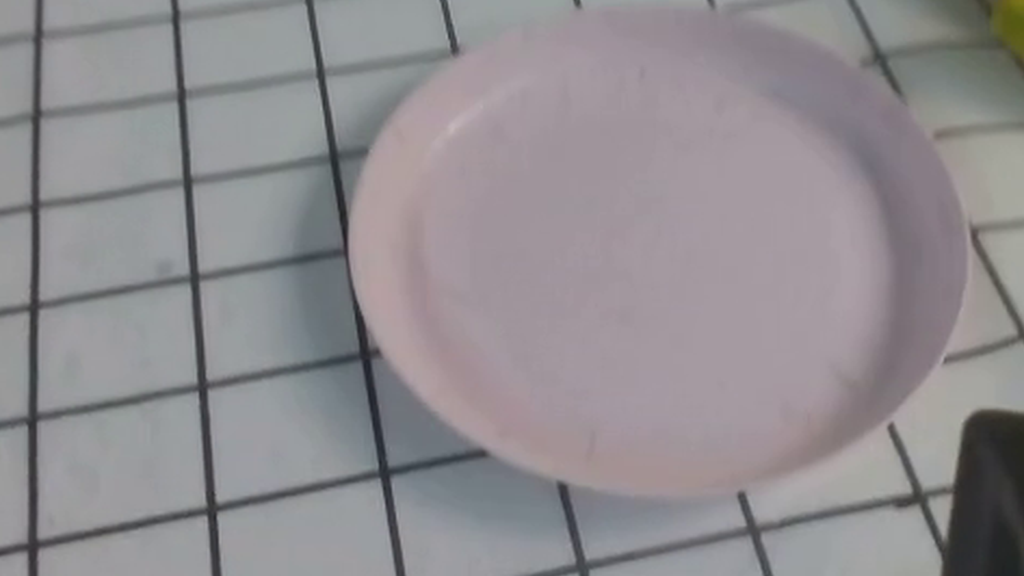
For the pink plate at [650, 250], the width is 0.18 metres.
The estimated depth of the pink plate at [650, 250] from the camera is 0.40 metres.
